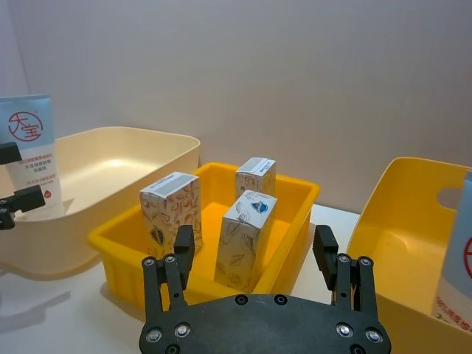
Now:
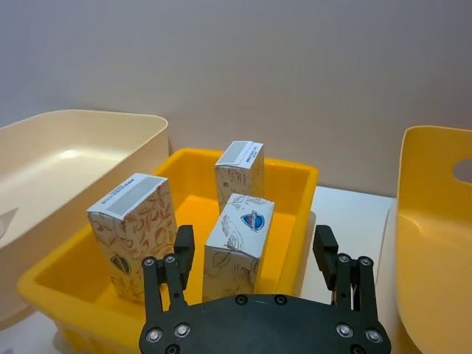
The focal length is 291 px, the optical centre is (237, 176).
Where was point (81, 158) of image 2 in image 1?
[124, 166]
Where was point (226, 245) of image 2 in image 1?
[237, 218]
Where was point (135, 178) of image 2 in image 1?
[174, 174]
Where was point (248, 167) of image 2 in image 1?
[261, 175]
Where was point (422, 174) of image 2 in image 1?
[410, 198]
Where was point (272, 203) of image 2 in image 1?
[275, 199]
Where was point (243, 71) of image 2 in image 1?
[265, 105]
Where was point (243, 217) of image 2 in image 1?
[252, 204]
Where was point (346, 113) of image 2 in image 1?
[349, 144]
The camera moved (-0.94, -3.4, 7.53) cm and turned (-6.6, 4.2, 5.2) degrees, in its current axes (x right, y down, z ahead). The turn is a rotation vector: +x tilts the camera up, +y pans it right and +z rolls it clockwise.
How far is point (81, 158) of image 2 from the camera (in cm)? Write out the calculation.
Same point in image 1: (124, 166)
Lens distortion: small
Without the rotation = (124, 166) rotated by (6.6, -4.2, -5.2) degrees = (96, 143)
Parallax in x = 96 − 81 = 15 px
Pixels from centre = 96 − 237 = -141 px
Depth = (focal length × move right − pixels from centre × move ahead) / parallax = (291 × (-0.94) − (-141) × 7.53) / 15 = (-273.54 − (-1061.73)) / 15 = 788.19 / 15 = 52.5 cm
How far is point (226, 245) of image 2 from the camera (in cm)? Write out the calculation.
Same point in image 1: (237, 218)
Lens distortion: small
Without the rotation = (237, 218) rotated by (6.6, -4.2, -5.2) degrees = (218, 185)
Parallax in y = 185 − 245 = -60 px
Pixels from centre = 185 − 176 = 9 px
Depth = (focal length × move down − pixels from centre × move ahead) / parallax = (291 × (-3.4) − 9 × 7.53) / (-60) = (-989.4 − 67.77) / (-60) = -1057.17 / (-60) = 17.6 cm
